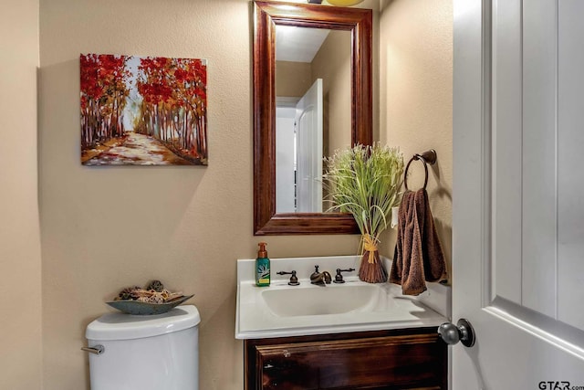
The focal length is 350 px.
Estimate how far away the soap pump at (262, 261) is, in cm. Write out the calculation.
Endpoints: (262, 242), (262, 286)
Real size ≈ 19.7 cm
Apparent size = 286 - 242 = 44 px
Depth = focal length * real size / apparent size = 350 * 19.7 / 44 = 156.7 cm
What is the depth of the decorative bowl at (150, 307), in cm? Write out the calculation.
Endpoints: (106, 303), (193, 296)
Real size ≈ 35.9 cm
Apparent size = sqrt((193 - 106)^2 + (303 - 296)^2) = 87 px
Depth = focal length * real size / apparent size = 350 * 35.9 / 87 = 144.4 cm
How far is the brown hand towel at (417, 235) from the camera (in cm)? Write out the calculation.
Endpoints: (423, 188), (408, 294)
Real size ≈ 35.4 cm
Apparent size = sqrt((423 - 408)^2 + (294 - 188)^2) = 107 px
Depth = focal length * real size / apparent size = 350 * 35.4 / 107 = 115.8 cm
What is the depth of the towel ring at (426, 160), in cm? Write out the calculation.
Endpoints: (434, 149), (405, 190)
Real size ≈ 17.7 cm
Apparent size = sqrt((434 - 405)^2 + (190 - 149)^2) = 50 px
Depth = focal length * real size / apparent size = 350 * 17.7 / 50 = 123.9 cm
